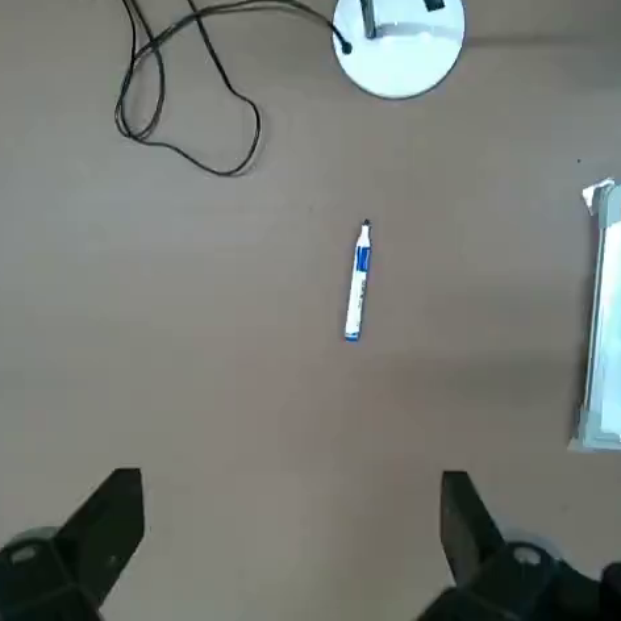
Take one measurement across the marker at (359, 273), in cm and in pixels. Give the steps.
Actual size ≈ 13.8 cm
Edges: (351, 341), (366, 220)
Apparent size = √((366 - 351)² + (341 - 220)²) = 122 px
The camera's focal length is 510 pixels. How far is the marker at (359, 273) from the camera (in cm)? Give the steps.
Depth = focal length × actual size / apparent size = 510 × 13.8 / 122 = 57.7 cm
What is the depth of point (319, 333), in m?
0.59
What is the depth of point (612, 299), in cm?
56.5
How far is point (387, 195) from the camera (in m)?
0.57
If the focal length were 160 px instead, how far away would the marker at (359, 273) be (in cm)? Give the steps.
Depth = focal length × actual size / apparent size = 160 × 13.8 / 122 = 18.1 cm
